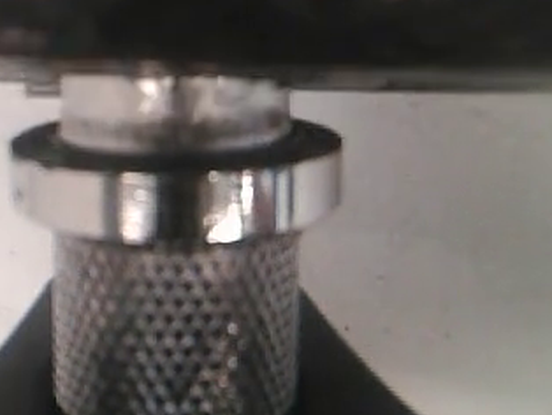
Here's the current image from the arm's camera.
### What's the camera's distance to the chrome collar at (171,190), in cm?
7.4 centimetres

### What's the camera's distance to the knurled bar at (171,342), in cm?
7.9 centimetres

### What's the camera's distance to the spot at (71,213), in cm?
7.6 centimetres

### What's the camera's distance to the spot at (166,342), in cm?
7.9 centimetres

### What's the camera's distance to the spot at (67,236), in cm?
8.0 centimetres

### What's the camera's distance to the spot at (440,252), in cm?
15.6 centimetres

